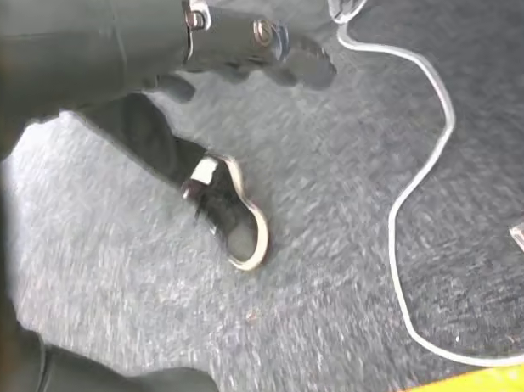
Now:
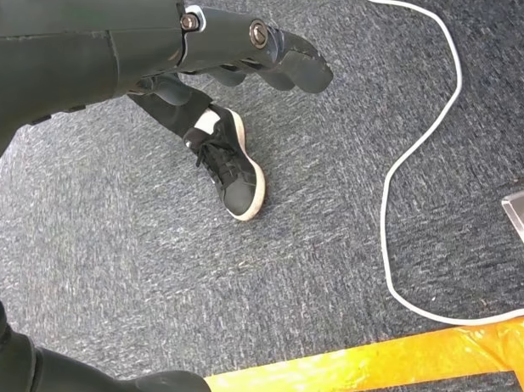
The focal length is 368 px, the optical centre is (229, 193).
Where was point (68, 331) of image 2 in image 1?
out of view
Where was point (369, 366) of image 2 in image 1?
out of view
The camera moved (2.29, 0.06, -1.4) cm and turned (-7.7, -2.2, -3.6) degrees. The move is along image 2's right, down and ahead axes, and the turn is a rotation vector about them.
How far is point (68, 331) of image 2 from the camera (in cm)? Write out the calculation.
Same point in image 1: out of view, so can't triangulate
Estimated depth ≈ 78.4 cm
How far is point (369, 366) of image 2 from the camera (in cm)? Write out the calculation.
Same point in image 1: out of view, so can't triangulate
Estimated depth ≈ 47.0 cm
